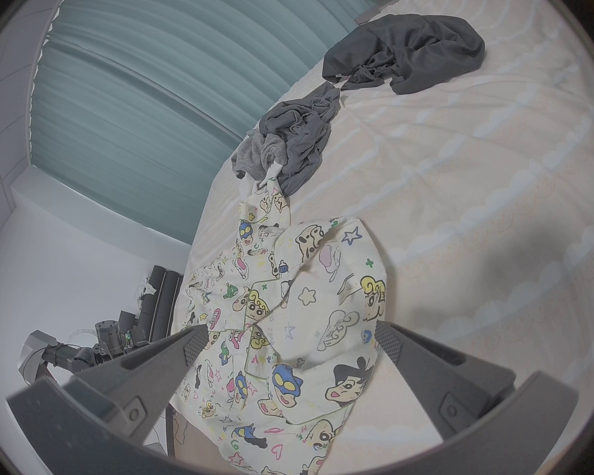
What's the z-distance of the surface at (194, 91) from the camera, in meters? I'd say 0.951 meters.
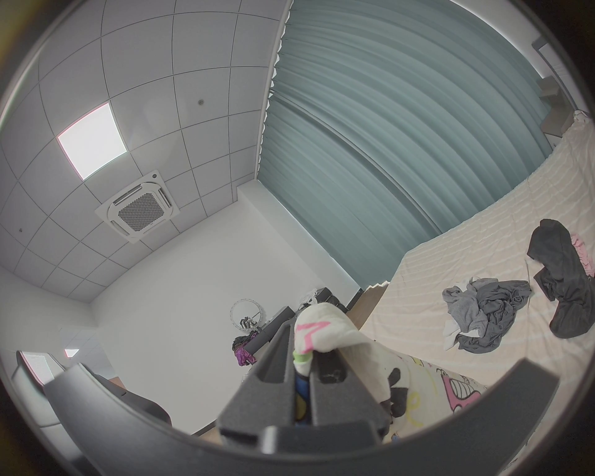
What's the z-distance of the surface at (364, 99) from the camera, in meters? I'd say 1.057 meters.
